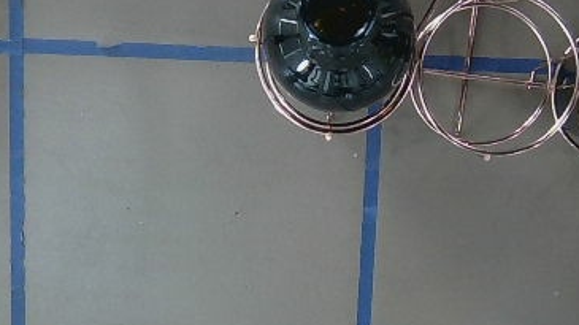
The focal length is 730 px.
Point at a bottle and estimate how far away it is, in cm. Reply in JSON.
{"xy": [338, 21], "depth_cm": 24.4}
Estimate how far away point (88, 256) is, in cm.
51.3
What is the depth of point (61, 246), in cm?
51.2
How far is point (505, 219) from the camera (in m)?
0.510
